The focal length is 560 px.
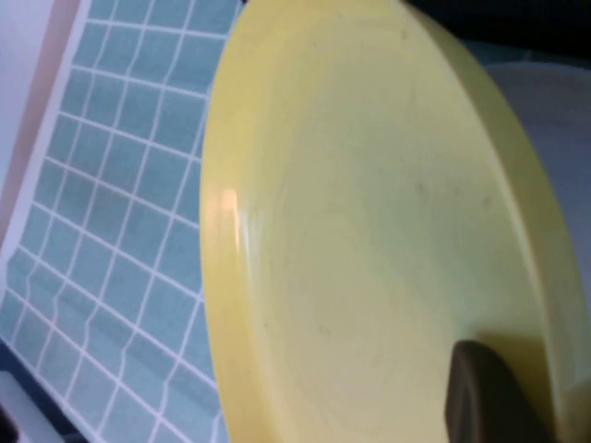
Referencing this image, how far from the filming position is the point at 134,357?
0.383 m

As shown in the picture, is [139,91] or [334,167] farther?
[139,91]

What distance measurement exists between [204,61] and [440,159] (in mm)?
279

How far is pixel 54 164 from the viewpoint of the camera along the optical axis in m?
0.481

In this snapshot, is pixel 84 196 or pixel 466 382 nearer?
pixel 466 382

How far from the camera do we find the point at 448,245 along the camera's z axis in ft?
0.436

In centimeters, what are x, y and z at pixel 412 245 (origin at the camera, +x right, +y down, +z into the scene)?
(3.2, 0.4, 14.6)

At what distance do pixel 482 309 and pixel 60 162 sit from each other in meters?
0.429

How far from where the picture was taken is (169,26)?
40.7 cm

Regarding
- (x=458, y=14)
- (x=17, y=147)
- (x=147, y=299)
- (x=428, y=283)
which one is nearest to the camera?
(x=428, y=283)

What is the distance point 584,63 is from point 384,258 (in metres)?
0.148

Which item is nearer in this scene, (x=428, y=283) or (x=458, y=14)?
(x=428, y=283)

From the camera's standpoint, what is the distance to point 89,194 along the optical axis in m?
0.442

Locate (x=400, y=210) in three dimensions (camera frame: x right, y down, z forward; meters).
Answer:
(0.030, -0.005, 0.150)

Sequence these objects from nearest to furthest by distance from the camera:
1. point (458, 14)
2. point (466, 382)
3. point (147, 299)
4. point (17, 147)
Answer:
point (466, 382) → point (458, 14) → point (147, 299) → point (17, 147)

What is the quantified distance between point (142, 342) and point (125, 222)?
0.293 feet

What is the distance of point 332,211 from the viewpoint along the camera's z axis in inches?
7.13

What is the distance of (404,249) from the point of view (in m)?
0.149

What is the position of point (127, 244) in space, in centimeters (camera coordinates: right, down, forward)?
(-11.6, 1.2, 40.3)

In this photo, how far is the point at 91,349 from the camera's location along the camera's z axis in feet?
1.371

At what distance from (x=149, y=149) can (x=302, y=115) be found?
239 mm

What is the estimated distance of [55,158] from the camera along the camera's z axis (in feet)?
1.575

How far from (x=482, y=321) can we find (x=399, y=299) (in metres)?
0.033
